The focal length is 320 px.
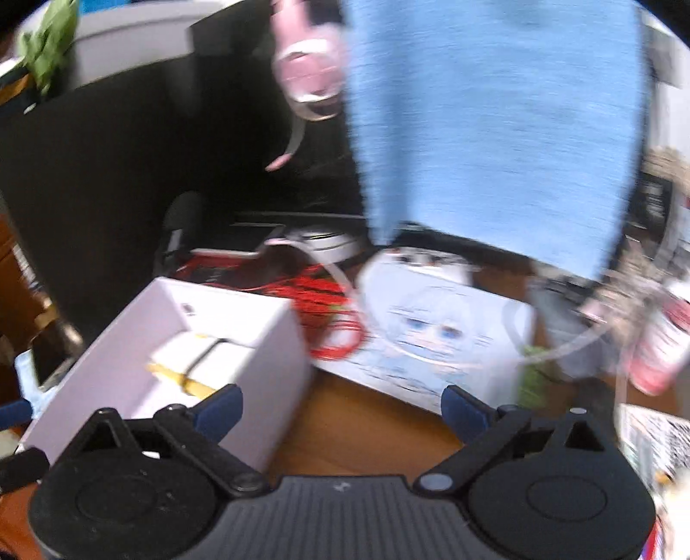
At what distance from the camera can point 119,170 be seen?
334 mm

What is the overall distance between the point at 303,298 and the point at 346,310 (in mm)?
68

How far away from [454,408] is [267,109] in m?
0.415

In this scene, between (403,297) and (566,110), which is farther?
(403,297)

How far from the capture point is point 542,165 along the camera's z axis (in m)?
0.270

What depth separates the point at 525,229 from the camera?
1.081 feet

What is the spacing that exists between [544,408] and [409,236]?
33.6 centimetres

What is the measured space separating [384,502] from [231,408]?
0.262 feet

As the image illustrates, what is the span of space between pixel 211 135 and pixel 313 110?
0.204m

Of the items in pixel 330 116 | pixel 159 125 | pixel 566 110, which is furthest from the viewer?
pixel 159 125

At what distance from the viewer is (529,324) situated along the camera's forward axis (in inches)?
12.93

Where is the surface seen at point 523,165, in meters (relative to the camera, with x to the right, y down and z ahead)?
(0.194, -0.161, 0.279)

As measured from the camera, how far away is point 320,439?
0.307m

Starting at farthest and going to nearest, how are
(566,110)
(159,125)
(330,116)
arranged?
(159,125) → (330,116) → (566,110)

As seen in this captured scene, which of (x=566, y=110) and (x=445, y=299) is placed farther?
(x=445, y=299)

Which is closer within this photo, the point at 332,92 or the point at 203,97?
the point at 332,92

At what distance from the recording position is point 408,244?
49.4 cm

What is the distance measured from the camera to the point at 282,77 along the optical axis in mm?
276

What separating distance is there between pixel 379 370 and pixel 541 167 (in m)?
0.285

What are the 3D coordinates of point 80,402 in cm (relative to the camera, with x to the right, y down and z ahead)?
(-30.8, 10.4, 27.0)

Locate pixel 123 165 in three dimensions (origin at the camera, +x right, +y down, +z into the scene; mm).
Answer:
(-311, -210, 338)

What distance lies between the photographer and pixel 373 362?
0.334 m

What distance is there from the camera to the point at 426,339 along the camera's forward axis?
342 millimetres
